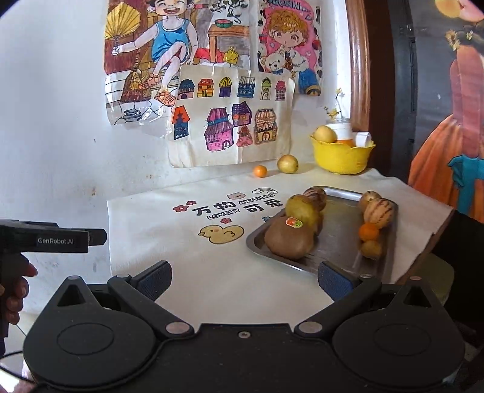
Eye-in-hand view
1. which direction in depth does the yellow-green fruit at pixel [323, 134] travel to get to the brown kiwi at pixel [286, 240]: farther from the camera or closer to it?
Closer.
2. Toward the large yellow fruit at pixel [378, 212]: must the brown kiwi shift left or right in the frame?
Right.
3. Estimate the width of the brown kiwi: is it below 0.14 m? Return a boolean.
True
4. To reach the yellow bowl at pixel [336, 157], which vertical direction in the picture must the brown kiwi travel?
Up.
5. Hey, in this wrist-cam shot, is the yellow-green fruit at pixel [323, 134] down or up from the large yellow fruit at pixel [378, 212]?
Up.
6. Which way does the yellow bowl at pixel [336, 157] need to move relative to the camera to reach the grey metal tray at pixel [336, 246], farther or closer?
Closer.
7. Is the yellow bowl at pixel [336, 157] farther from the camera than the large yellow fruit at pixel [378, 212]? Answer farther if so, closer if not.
Farther.
